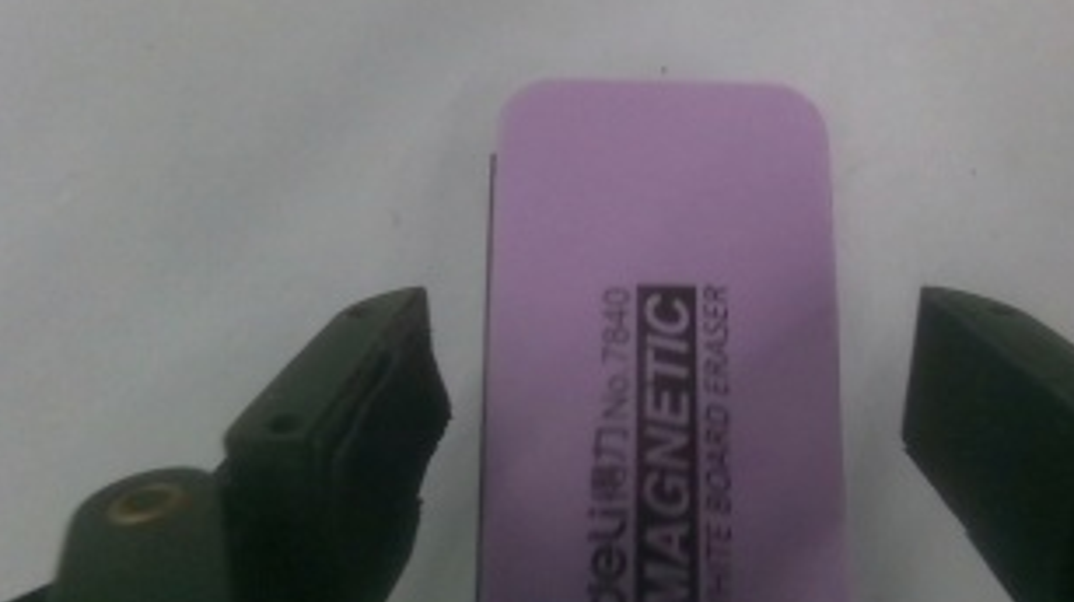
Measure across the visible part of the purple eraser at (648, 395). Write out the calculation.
Real size ≈ 5.0 cm
Edge pixels: (488, 395), (837, 395)
Size in the image = 837 - 488 = 349 px
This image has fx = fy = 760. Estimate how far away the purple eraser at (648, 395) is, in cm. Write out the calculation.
Distance = focal length · real size / size in the image = 760 · 5.0 / 349 = 10.9 cm
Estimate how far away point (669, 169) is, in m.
0.115
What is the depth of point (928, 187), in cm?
14.4
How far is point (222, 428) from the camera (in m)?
0.134
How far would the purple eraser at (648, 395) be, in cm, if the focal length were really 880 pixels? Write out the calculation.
Distance = focal length · real size / size in the image = 880 · 5.0 / 349 = 12.6 cm
